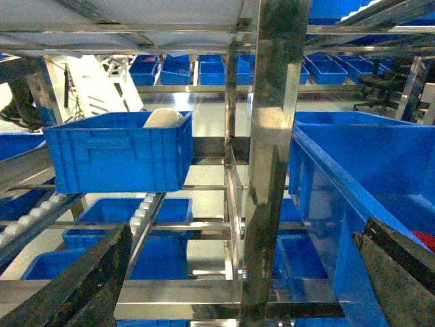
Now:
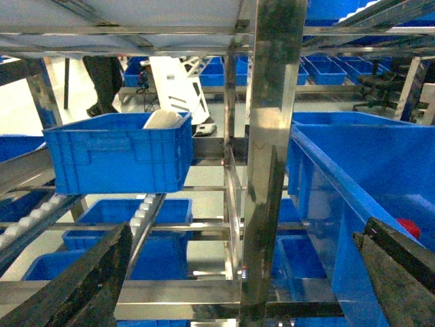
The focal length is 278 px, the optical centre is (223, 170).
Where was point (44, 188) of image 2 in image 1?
[44, 186]
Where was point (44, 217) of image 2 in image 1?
[44, 216]
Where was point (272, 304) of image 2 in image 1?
[273, 304]
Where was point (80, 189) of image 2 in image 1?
[80, 187]
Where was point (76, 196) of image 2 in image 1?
[76, 195]
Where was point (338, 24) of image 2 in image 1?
[340, 23]
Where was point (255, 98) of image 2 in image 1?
[257, 97]
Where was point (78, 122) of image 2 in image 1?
[78, 121]
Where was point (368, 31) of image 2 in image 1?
[370, 30]
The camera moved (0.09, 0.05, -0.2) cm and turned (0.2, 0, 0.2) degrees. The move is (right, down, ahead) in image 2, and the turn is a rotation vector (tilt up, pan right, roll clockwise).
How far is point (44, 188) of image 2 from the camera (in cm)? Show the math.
Match in image 1: (44, 186)
Lens distortion: small
With the camera's turn undone = (44, 186) rotated by (-0.2, 0, -0.2) degrees = (44, 188)
Disparity in x = 44 - 44 = 0 px, too small to triangulate
Depth ≈ 85.6 cm
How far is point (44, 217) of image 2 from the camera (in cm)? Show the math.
Match in image 1: (44, 216)
Lens distortion: small
With the camera's turn undone = (44, 216) rotated by (-0.2, 0, -0.2) degrees = (44, 218)
Disparity in y = 218 - 217 = 1 px, too small to triangulate
Depth ≈ 60.9 cm
